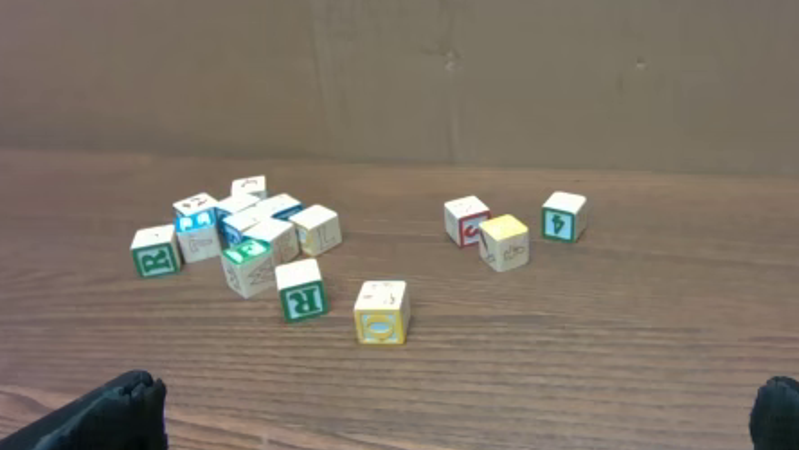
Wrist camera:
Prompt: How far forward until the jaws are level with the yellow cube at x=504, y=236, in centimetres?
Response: Still 31.6 centimetres.

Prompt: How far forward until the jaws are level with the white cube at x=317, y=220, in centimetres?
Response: Still 35.7 centimetres.

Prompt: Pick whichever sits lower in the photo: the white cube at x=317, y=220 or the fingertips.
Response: In the photo, the fingertips appear lower than the white cube at x=317, y=220.

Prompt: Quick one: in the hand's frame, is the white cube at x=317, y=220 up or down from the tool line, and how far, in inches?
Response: The TCP, moving up or down in the gripper's frame to center on the white cube at x=317, y=220, needs to go 6.0 inches down.

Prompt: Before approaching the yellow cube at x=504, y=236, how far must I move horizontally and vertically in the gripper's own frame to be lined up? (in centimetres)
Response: Move the gripper 2.1 centimetres right and 14.4 centimetres down.

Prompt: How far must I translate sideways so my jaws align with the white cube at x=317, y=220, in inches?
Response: 5.2 inches left, approximately.

